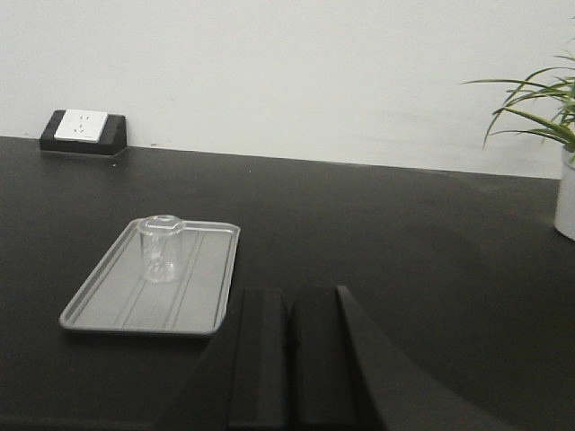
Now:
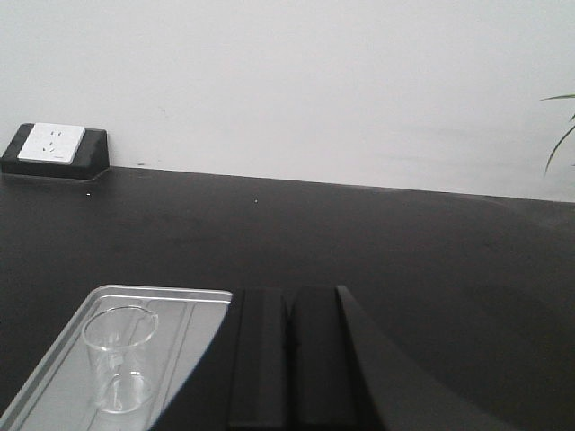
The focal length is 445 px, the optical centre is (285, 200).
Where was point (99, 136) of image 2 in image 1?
[119, 120]
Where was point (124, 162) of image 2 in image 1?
[139, 142]
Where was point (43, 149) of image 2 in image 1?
[75, 130]
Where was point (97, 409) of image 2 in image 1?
[145, 280]
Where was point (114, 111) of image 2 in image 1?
[131, 100]
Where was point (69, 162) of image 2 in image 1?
[96, 140]
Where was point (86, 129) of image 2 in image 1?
[109, 114]
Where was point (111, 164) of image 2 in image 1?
[129, 145]
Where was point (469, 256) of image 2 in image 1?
[415, 209]
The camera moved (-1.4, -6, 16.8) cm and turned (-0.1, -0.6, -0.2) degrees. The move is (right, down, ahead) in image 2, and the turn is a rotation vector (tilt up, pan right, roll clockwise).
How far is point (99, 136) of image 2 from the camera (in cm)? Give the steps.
Match in image 1: (119, 120)
Lens distortion: small
Without the rotation = (119, 120) rotated by (0.1, 0.6, 0.2) degrees = (125, 119)
Shift in x = 125 - 99 = 26 px
Pixels from centre = 125 - 285 = -160 px
Depth = (focal length · move right - pixels from centre · move ahead) / shift = (445 · (-1.4) - (-160) · 16.8) / 26 = (-623 - (-2688)) / 26 = 2065 / 26 = 79.4 cm
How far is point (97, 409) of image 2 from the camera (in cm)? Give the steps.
Match in image 1: (145, 280)
Lens distortion: small
Without the rotation = (145, 280) rotated by (0.1, 0.6, 0.2) degrees = (150, 278)
Shift in y = 278 - 409 = -131 px
Pixels from centre = 278 - 200 = 78 px
Depth = (focal length · move down - pixels from centre · move ahead) / shift = (445 · (-6) - 78 · 16.8) / (-131) = (-2670 - 1310.4) / (-131) = -3980.4 / (-131) = 30.4 cm
